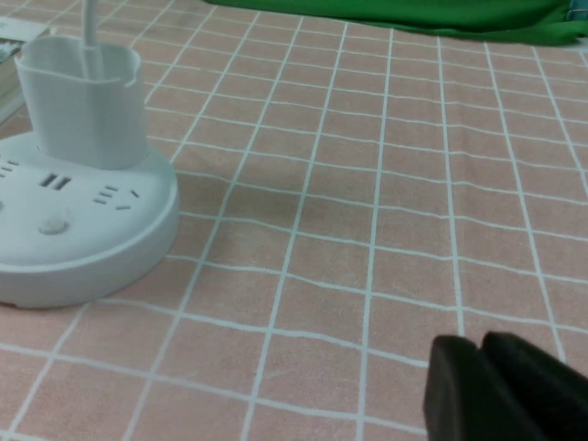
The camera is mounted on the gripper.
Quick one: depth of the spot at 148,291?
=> 28.7 centimetres
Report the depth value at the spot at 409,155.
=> 40.9 centimetres
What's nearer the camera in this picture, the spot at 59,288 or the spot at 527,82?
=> the spot at 59,288
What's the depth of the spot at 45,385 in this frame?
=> 24.1 centimetres
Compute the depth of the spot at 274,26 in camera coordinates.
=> 56.7 centimetres
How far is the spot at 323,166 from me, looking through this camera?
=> 38.9 centimetres
